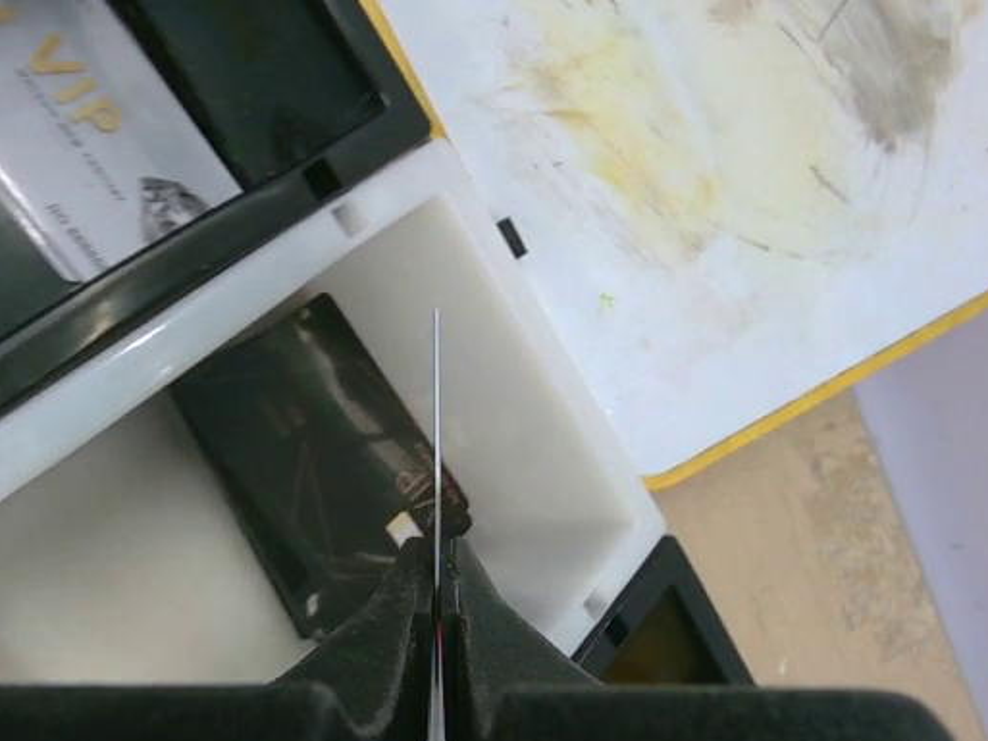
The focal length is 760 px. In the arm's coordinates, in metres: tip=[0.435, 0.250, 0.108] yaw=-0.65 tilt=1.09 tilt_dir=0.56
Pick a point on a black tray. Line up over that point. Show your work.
Black tray: at (305, 87)
Where the gripper would land: (276, 548)
Error right in the picture ≈ -0.013 m (as if seen from straight overhead; perspective puts the point's pixel right of the landing spot)
Error up in the picture ≈ 0.112 m
Picture right, in the arm's axes = (cos(yaw), sin(yaw)) = (cos(-0.65), sin(-0.65)) = (0.796, -0.605)
Picture up, in the arm's axes = (-sin(yaw), cos(yaw)) = (0.605, 0.796)
Move = error right · picture right + error up · picture up = -0.013 · (0.796, -0.605) + 0.112 · (0.605, 0.796) = (0.057, 0.097) m
Goal = tip + move = (0.435, 0.250) + (0.057, 0.097) = (0.492, 0.347) m
Distance to move = √(0.057² + 0.097²) = 0.113 m
Lined up already (within 0.02 m)? 0.113 ≥ 0.02, so no
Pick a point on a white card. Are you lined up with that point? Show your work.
White card: at (45, 135)
Where the gripper would land: (276, 548)
Error right in the picture ≈ -0.064 m
Error up in the picture ≈ 0.107 m
Picture right, in the arm's axes = (cos(yaw), sin(yaw)) = (cos(-0.65), sin(-0.65)) = (0.796, -0.605)
Picture up, in the arm's axes = (-sin(yaw), cos(yaw)) = (0.605, 0.796)
Move = error right · picture right + error up · picture up = -0.064 · (0.796, -0.605) + 0.107 · (0.605, 0.796) = (0.014, 0.124) m
Goal = tip + move = (0.435, 0.250) + (0.014, 0.124) = (0.449, 0.374) m
Distance to move = √(0.014² + 0.124²) = 0.125 m
Lined up (within 0.02 m)? 0.125 ≥ 0.02, so no
